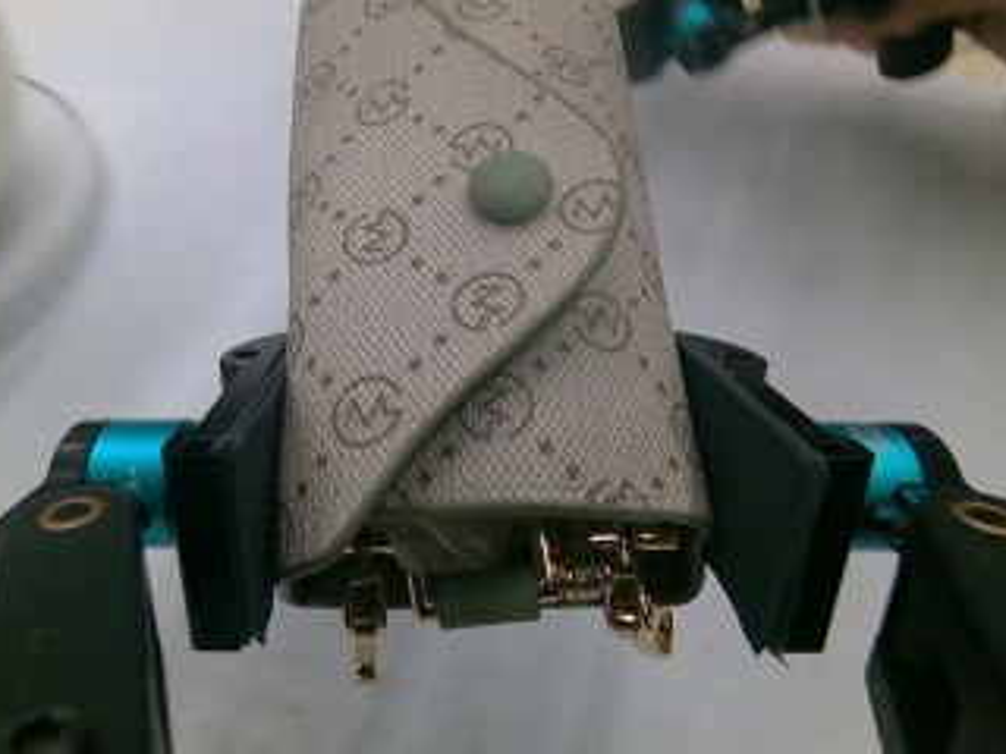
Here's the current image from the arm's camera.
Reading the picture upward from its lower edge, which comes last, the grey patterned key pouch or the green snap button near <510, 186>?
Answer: the green snap button
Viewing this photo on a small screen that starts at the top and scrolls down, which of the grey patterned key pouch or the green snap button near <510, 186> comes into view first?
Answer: the green snap button
